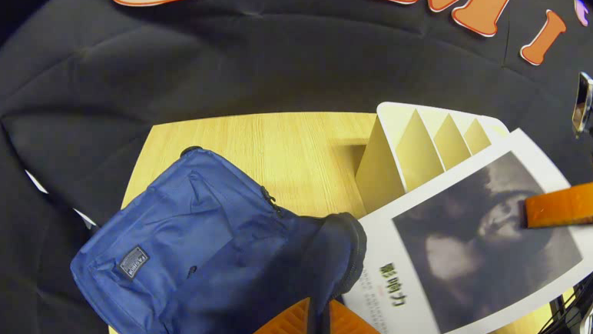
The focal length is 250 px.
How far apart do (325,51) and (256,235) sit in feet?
1.376

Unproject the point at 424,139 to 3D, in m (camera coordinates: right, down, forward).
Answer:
(0.221, -0.062, 0.388)

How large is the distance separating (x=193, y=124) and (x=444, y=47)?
25.63 inches

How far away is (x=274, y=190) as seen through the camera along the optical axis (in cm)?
48.1

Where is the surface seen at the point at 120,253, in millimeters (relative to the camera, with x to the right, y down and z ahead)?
(-243, 119, 253)

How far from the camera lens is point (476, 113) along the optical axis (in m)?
0.629

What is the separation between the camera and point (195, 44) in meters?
0.399

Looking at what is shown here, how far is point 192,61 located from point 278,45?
6.93 inches

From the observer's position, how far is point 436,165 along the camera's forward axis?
0.358 metres

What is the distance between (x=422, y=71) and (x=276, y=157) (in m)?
0.425

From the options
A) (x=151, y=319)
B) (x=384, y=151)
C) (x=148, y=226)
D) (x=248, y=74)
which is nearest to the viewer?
(x=151, y=319)

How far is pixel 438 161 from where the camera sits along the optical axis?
34.9 centimetres

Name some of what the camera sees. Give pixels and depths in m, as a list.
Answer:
- blue schoolbag [183,261]: 0.272 m
- wooden table [283,145]: 0.571 m
- white bookshelf [429,142]: 0.376 m

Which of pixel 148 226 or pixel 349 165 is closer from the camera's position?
pixel 148 226

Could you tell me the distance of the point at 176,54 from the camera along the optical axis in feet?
1.338

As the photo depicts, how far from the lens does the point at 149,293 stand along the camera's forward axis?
0.228m

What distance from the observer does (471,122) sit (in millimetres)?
428

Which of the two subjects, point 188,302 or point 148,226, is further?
point 148,226
